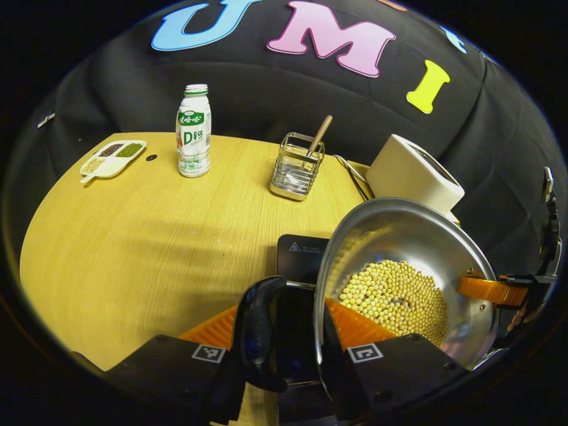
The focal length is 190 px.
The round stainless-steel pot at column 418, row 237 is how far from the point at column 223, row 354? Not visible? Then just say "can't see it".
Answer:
25.3 cm
